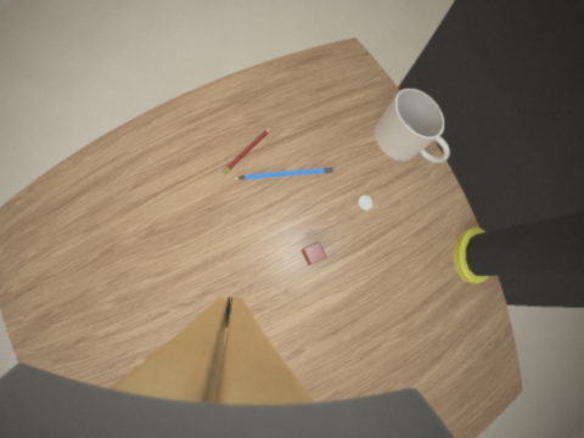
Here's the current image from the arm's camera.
The mug seen at column 419, row 119 and point column 198, row 80: which is further from the camera?
A. the mug seen at column 419, row 119
B. point column 198, row 80
B

Please report the distance between the lens and the pencil seen at column 286, row 173.
A. 80.1 cm
B. 19.3 cm
C. 39.3 cm
C

Guess how far the cube seen at column 314, row 253 is from the lens.
A. 35.9 cm
B. 123.1 cm
C. 66.5 cm
A

Estimate how far from the lens the coin seen at column 365, row 202 is.
A. 40.5 cm
B. 18.9 cm
A

